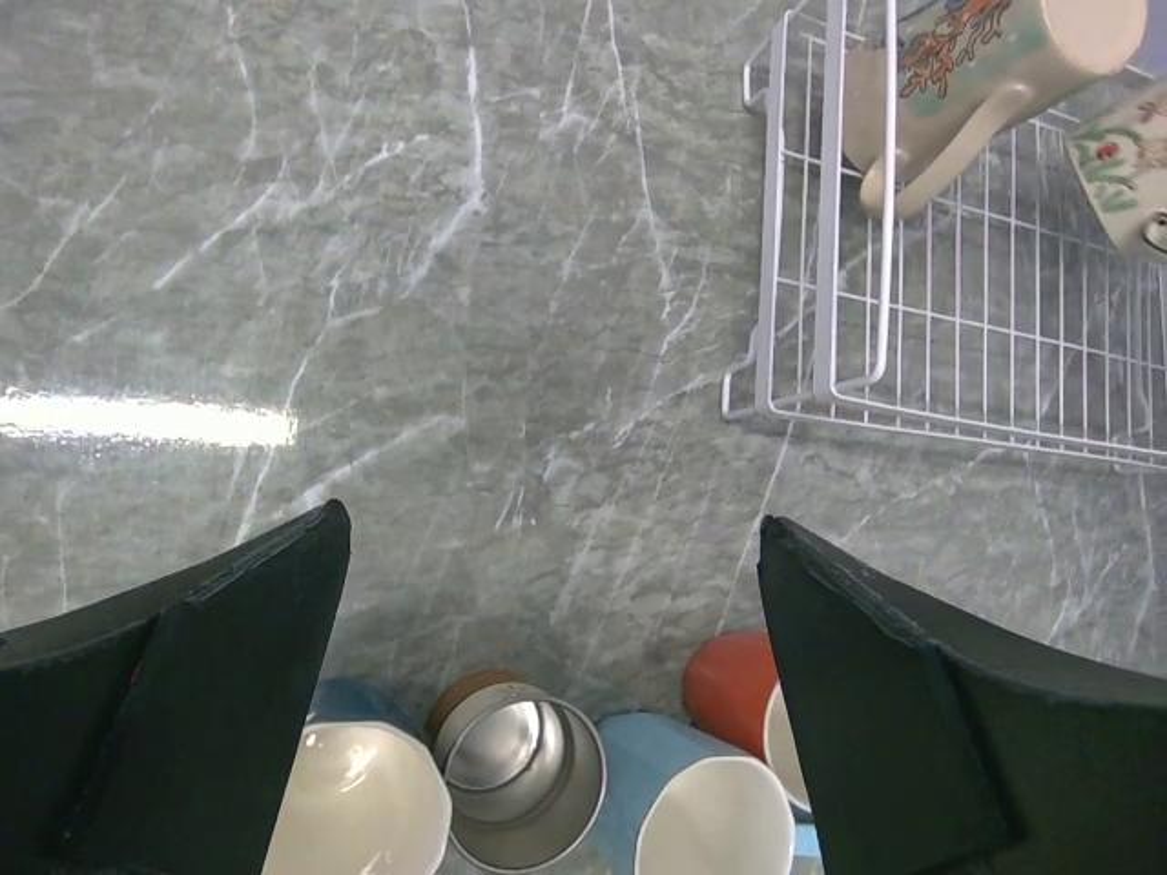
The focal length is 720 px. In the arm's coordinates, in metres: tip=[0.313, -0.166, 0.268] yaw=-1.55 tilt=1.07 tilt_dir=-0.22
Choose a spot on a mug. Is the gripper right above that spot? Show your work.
Mug: pixel (987, 64)
Where the gripper would land: (386, 533)
Offset right in the image ≈ 0.264 m
Offset up in the image ≈ 0.239 m
Image right, in the arm's axes = (cos(yaw), sin(yaw)) = (cos(-1.55), sin(-1.55)) = (0.021, -1.000)
Image up, in the arm's axes = (-sin(yaw), cos(yaw)) = (1.000, 0.021)
Move = offset right * image right + offset up * image up = 0.264 * (0.021, -1.000) + 0.239 * (1.000, 0.021) = (0.245, -0.259) m
Goal = tip + move = (0.313, -0.166) + (0.245, -0.259) = (0.558, -0.425) m
Length of the move = sqrt(0.245^2 + (-0.259)^2) = 0.357 m
Lined up (within 0.02 m)? 0.357 >= 0.02, so no
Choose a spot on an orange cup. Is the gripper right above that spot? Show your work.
Orange cup: pixel (735, 702)
Where the gripper would land: (386, 533)
Offset right in the image ≈ 0.166 m
Offset up in the image ≈ -0.083 m
Image right, in the arm's axes = (cos(yaw), sin(yaw)) = (cos(-1.55), sin(-1.55)) = (0.021, -1.000)
Image up, in the arm's axes = (-sin(yaw), cos(yaw)) = (1.000, 0.021)
Move = offset right * image right + offset up * image up = 0.166 * (0.021, -1.000) + (-0.083) * (1.000, 0.021) = (-0.080, -0.168) m
Goal = tip + move = (0.313, -0.166) + (-0.080, -0.168) = (0.233, -0.334) m
Length of the move = sqrt((-0.080)^2 + (-0.168)^2) = 0.186 m
Lined up (within 0.02 m)? 0.186 >= 0.02, so no
